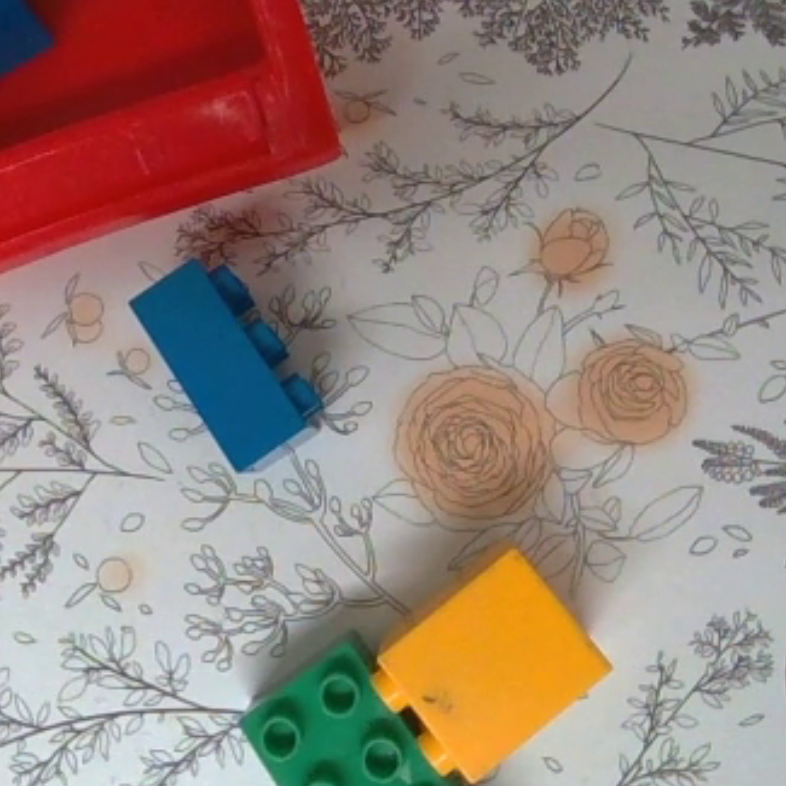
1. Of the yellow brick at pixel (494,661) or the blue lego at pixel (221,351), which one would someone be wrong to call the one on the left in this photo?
the yellow brick
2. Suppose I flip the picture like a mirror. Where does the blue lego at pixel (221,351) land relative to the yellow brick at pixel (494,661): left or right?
right
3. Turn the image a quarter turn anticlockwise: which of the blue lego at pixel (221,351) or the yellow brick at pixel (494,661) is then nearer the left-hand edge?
the blue lego
